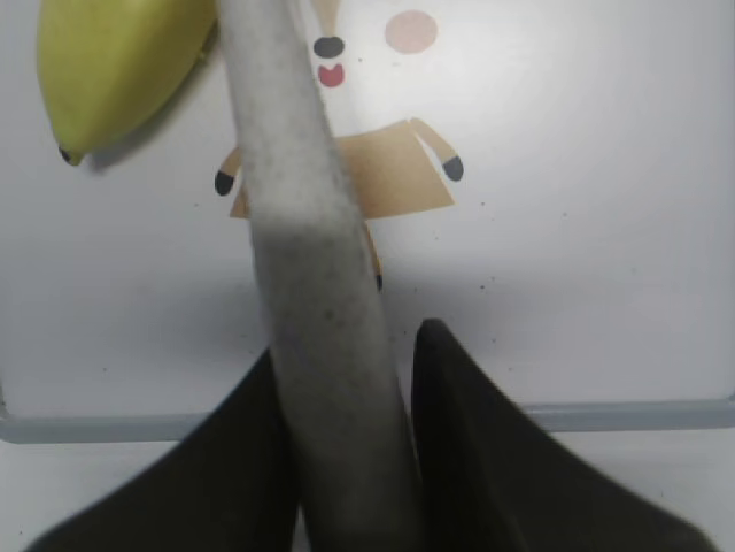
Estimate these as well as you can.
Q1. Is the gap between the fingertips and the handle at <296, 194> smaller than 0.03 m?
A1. No.

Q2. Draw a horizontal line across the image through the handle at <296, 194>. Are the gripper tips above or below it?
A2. Below.

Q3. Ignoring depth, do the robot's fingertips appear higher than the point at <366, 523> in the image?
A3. Yes.

